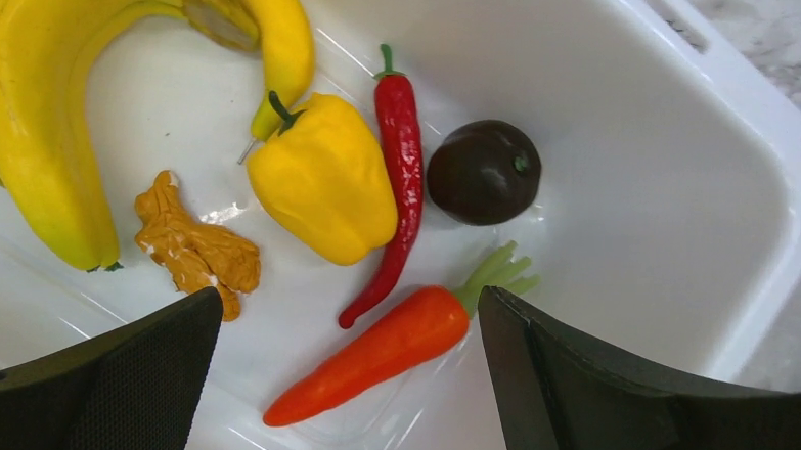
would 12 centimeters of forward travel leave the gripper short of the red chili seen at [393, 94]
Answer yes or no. yes
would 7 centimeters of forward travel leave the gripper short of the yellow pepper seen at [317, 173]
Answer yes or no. yes
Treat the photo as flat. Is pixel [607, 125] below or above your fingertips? above
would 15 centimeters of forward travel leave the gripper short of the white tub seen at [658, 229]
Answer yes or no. no
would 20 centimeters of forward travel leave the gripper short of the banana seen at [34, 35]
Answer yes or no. no
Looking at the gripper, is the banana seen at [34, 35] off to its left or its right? left
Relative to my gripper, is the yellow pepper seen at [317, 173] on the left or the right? left
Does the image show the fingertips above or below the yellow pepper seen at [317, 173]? below
